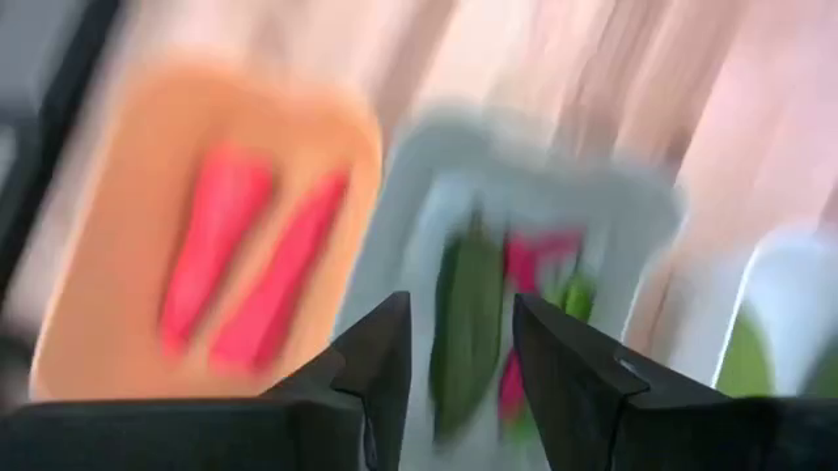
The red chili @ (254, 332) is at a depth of ten inches.
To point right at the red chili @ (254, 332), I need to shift four inches to the left and three inches down.
